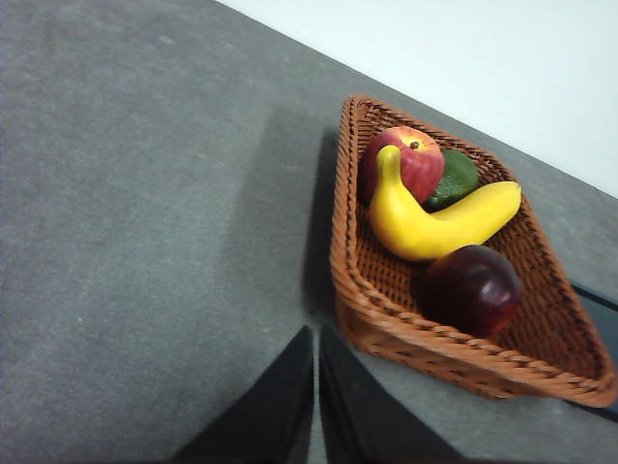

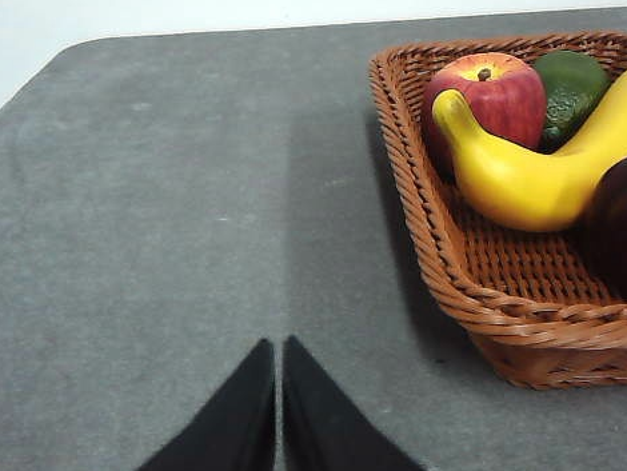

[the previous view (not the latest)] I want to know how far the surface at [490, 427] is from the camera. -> approximately 11.1in
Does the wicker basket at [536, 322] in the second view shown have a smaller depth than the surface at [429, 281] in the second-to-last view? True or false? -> true
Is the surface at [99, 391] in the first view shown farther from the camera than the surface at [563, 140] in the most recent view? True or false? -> false
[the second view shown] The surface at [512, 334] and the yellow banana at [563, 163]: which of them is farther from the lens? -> the yellow banana at [563, 163]
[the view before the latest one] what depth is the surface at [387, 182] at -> approximately 11.8in
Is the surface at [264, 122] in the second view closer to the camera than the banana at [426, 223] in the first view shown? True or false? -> false
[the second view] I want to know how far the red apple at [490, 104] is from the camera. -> approximately 13.1in
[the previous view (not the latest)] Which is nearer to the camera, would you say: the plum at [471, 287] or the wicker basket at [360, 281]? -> the wicker basket
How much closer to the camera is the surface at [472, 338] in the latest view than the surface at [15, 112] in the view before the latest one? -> 1.6in
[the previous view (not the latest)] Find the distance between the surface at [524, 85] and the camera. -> approximately 27.4in
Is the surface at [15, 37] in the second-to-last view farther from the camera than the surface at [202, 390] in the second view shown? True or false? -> true
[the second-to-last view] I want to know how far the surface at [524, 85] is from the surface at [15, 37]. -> approximately 26.5in
